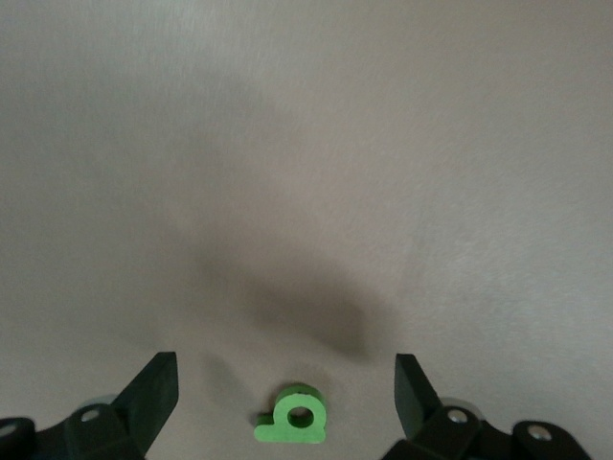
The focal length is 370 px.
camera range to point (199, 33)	6.0 in.
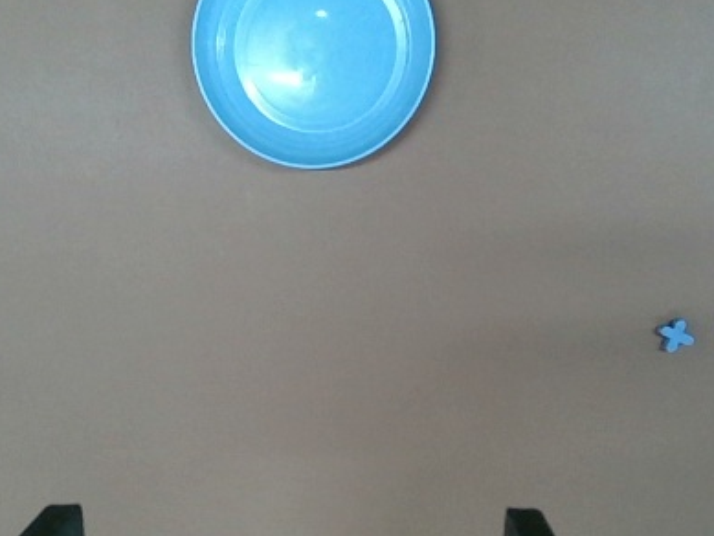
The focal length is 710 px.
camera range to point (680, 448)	25.6 in.
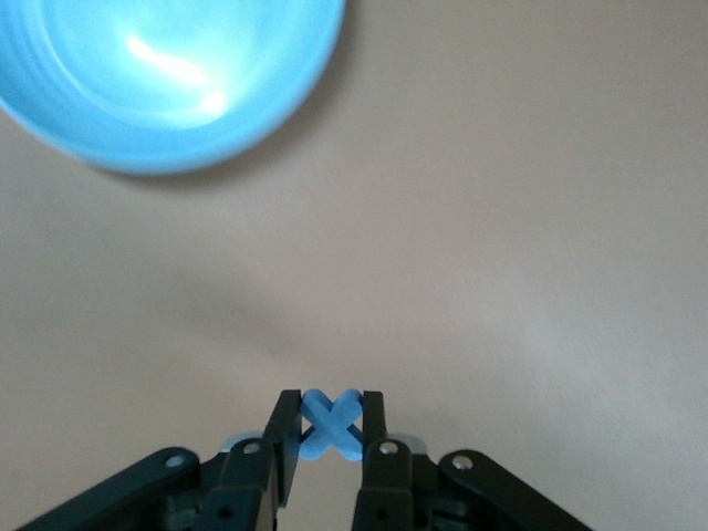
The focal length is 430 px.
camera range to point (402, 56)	9.4 in.
